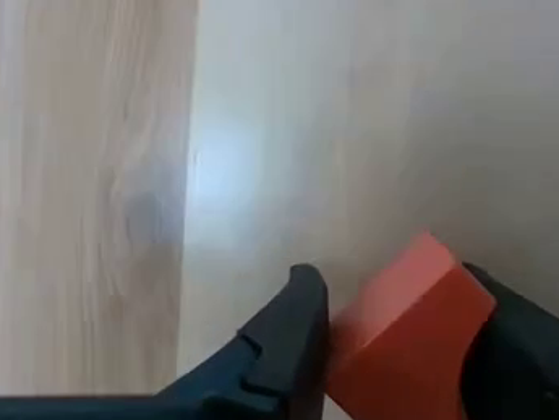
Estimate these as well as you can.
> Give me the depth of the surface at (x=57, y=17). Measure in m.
It's about 0.124 meters away.
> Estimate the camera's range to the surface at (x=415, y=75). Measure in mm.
115 millimeters from the camera.
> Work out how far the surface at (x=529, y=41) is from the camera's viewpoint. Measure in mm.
112 millimeters or so.
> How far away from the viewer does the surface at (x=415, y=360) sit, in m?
The surface at (x=415, y=360) sits about 0.080 meters away.
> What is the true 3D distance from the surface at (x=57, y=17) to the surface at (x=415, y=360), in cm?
Straight line: 10.7 centimeters.
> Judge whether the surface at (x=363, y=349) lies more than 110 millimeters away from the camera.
no
